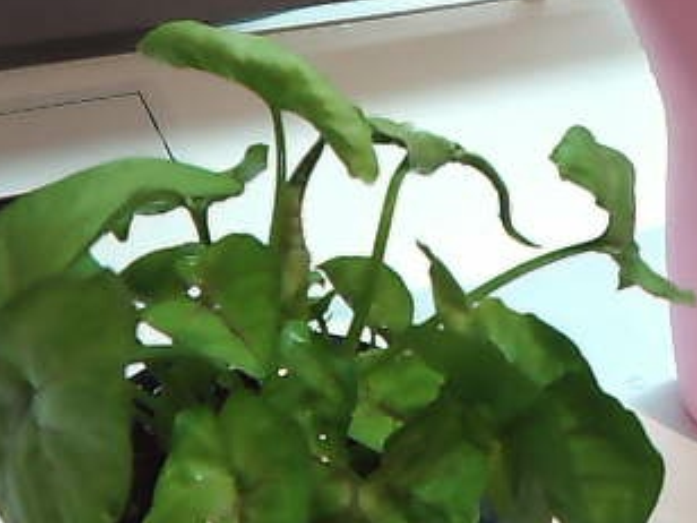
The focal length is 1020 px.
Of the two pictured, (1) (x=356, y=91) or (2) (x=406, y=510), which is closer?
(2) (x=406, y=510)

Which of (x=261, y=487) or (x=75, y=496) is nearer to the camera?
(x=75, y=496)

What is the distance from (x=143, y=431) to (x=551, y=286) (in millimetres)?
366

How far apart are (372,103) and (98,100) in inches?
6.72

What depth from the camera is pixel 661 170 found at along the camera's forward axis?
65.0 centimetres

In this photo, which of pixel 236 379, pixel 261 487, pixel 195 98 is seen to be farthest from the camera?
pixel 195 98

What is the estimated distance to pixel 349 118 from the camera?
0.246 m

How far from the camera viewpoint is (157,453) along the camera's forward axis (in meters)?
0.235

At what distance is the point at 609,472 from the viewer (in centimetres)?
22.9

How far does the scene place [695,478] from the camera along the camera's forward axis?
0.471 meters

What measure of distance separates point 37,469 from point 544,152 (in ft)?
1.733

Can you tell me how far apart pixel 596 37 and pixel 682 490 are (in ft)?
1.356

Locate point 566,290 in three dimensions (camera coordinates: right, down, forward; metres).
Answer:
(0.122, 0.016, 0.564)

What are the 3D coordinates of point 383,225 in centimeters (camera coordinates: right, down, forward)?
(0.9, -0.9, 26.5)

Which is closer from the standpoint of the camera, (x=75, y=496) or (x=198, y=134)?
(x=75, y=496)

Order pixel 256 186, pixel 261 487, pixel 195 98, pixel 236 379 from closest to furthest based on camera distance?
1. pixel 261 487
2. pixel 236 379
3. pixel 256 186
4. pixel 195 98

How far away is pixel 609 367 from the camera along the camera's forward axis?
0.523m

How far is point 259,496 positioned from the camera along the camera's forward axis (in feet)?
0.686

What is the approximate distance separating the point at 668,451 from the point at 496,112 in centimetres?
28.9

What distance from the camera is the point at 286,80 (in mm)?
249

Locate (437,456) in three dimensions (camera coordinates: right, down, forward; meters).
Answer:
(0.020, 0.044, 0.231)

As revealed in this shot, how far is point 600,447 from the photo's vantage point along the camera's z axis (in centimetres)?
23.1

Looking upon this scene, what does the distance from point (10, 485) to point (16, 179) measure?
45.7cm
